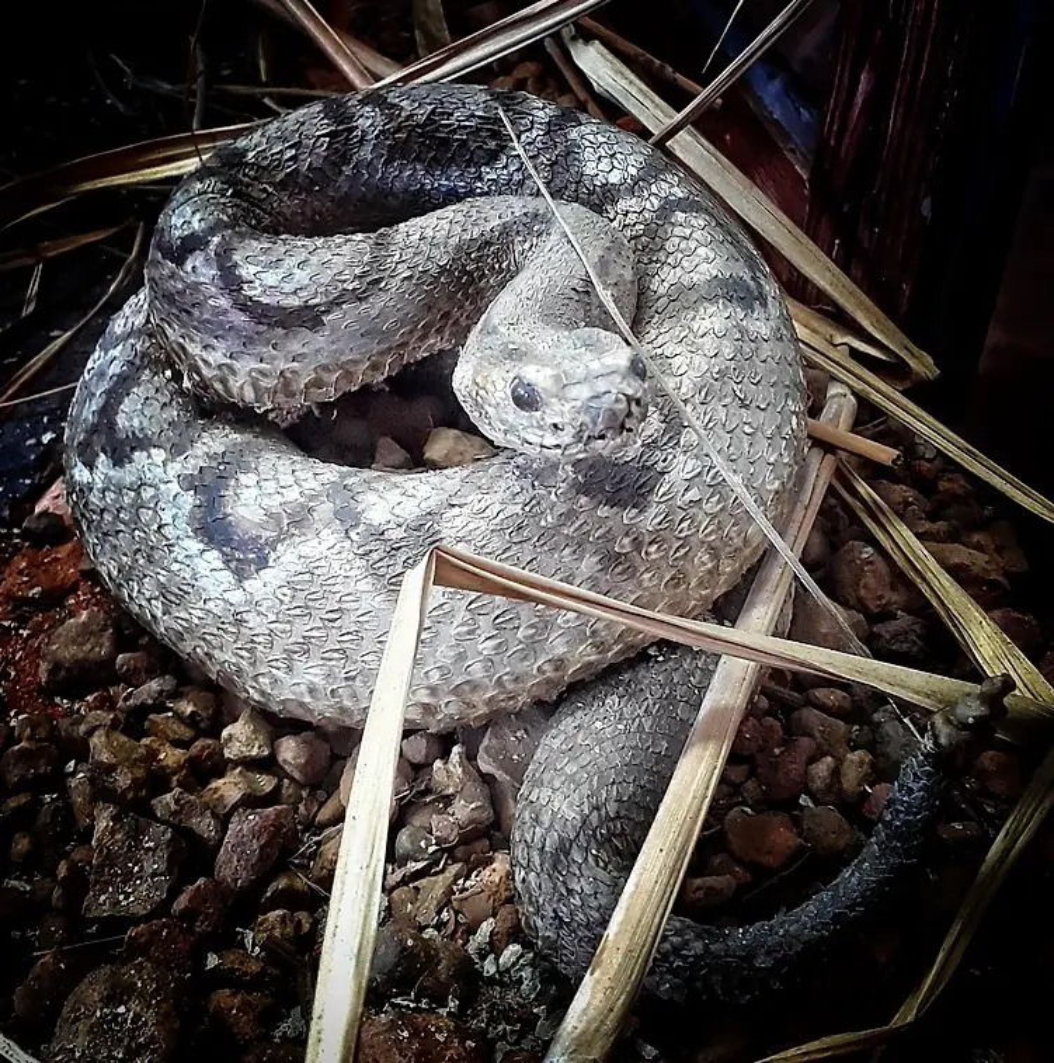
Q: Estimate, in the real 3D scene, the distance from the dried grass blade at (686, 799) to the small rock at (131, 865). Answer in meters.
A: Somewhere around 0.10 meters.
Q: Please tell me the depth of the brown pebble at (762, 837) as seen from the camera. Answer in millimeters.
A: It's about 295 millimeters away.
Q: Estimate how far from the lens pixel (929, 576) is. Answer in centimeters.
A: About 33 centimeters.
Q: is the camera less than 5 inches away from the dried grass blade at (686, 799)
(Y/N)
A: N
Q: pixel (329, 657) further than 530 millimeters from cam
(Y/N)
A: N
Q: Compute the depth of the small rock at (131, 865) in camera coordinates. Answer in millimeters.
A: 296 millimeters from the camera.
